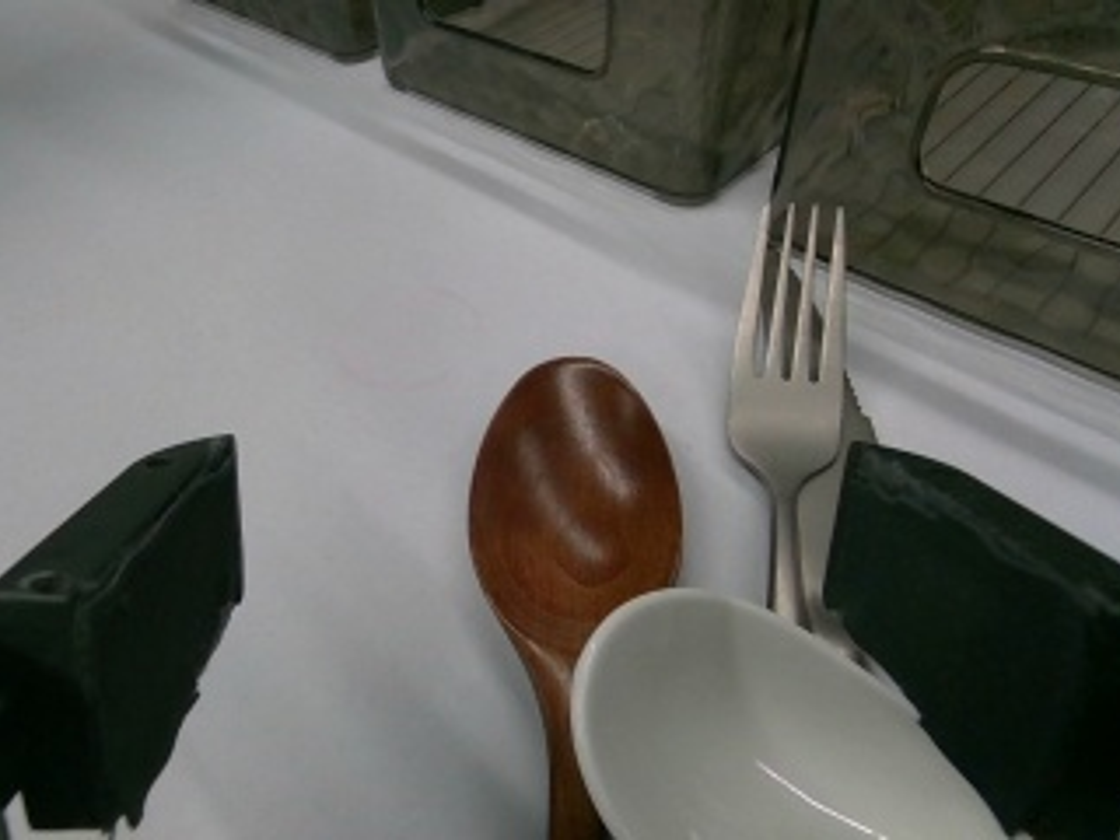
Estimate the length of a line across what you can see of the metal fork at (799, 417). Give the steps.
Actual span ≈ 2.3 cm
Endpoints: (729, 414), (841, 419)
Apparent span = √((841 - 729)² + (419 - 414)²) = 112 px
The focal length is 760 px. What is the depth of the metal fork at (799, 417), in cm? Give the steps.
Distance = focal length · actual span / apparent span = 760 · 2.3 / 112 = 15.6 cm
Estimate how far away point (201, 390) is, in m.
0.20
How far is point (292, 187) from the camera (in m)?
0.26
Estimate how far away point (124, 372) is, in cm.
20.5
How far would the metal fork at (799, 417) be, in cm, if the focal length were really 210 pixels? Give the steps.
Distance = focal length · actual span / apparent span = 210 · 2.3 / 112 = 4.3 cm
